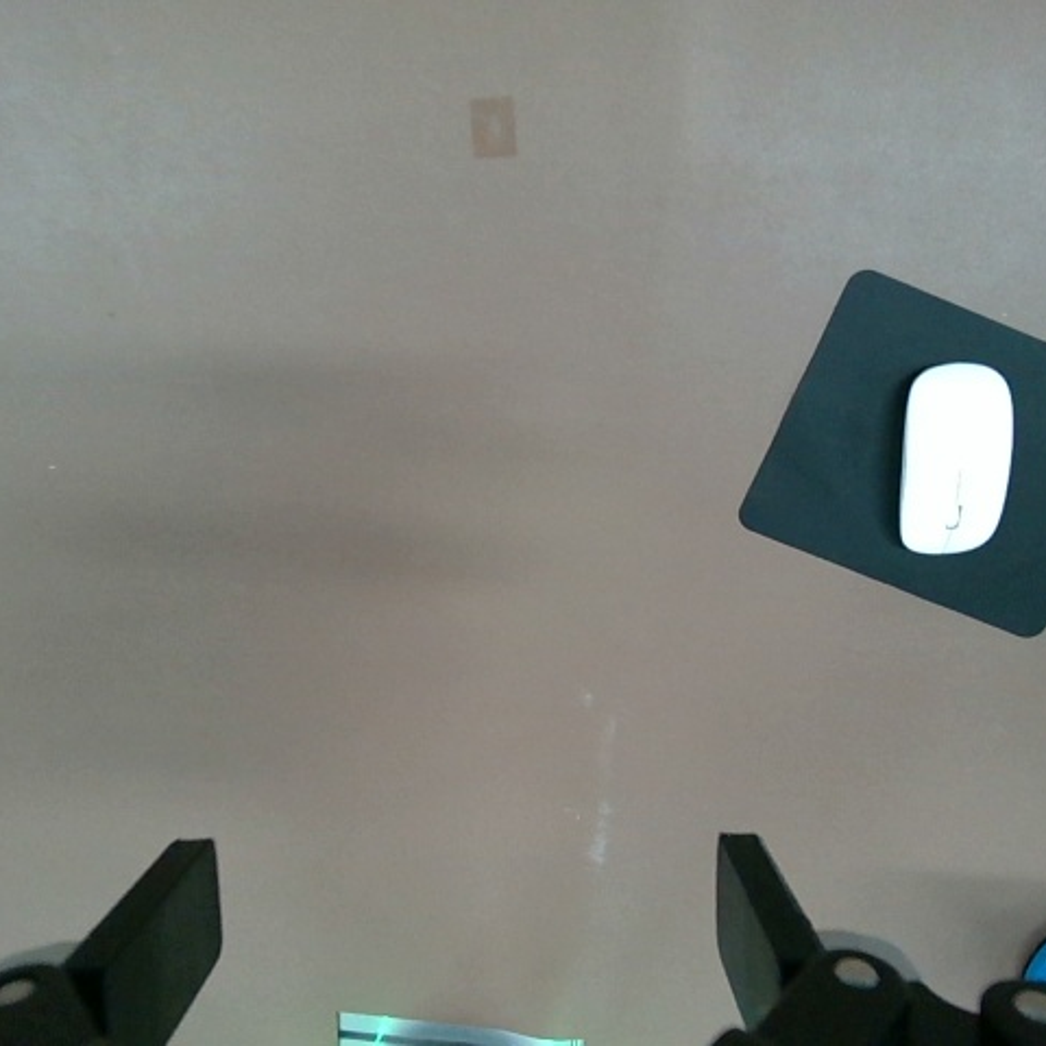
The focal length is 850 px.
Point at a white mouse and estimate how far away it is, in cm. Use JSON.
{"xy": [957, 447], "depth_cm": 47.1}
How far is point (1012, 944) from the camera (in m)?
0.597
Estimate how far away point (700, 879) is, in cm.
59.9
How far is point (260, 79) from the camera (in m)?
0.460
